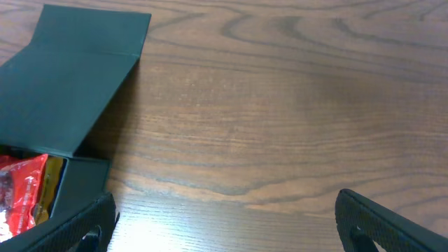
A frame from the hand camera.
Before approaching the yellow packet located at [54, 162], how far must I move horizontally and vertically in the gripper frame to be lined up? To center the yellow packet located at [54, 162] on the tool axis, the gripper moves 0.209 metres to the left and 0.087 metres down.
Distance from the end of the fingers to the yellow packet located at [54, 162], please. Right now, the yellow packet located at [54, 162] is 0.278 metres from the gripper tips.
